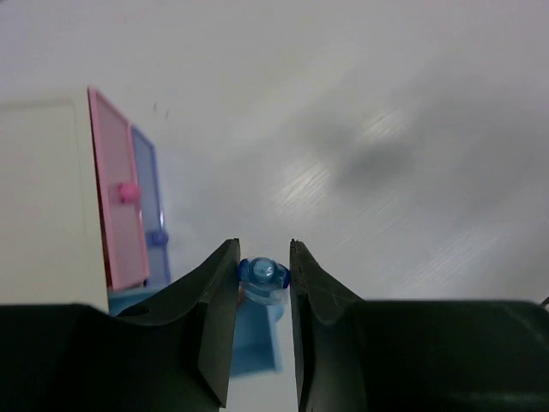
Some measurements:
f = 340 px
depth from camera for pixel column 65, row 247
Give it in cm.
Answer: Roughly 23.2 cm.
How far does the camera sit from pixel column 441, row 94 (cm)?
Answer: Roughly 43.5 cm.
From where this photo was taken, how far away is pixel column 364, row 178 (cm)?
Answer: That's 41.6 cm.
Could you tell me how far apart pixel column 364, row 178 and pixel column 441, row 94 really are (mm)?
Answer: Around 154 mm.
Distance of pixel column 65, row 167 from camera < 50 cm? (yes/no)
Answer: yes
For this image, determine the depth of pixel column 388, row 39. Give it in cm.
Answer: It's 43.8 cm away.
